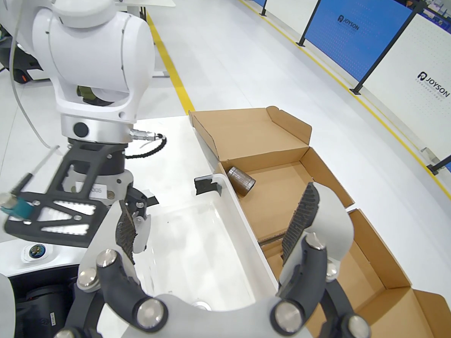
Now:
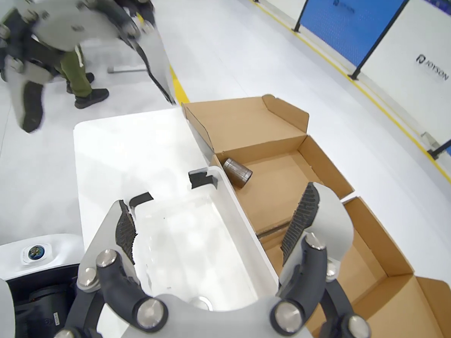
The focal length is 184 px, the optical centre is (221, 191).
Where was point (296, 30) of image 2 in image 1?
[300, 44]
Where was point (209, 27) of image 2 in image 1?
[217, 39]
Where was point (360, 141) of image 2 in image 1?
[361, 154]
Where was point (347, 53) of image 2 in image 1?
[350, 67]
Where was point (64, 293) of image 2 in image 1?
[61, 293]
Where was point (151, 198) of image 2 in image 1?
[157, 202]
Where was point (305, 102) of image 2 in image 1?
[308, 115]
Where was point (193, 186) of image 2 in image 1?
[198, 192]
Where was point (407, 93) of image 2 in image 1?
[408, 108]
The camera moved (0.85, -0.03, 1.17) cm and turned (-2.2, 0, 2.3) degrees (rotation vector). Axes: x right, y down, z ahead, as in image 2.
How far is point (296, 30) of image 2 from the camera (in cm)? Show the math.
In image 1: (300, 44)
Lens distortion: too large to triangulate
Depth by eye ≈ 292.1 cm
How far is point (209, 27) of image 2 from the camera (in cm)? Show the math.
In image 1: (217, 39)
Lens distortion: too large to triangulate
Depth by eye ≈ 243.5 cm
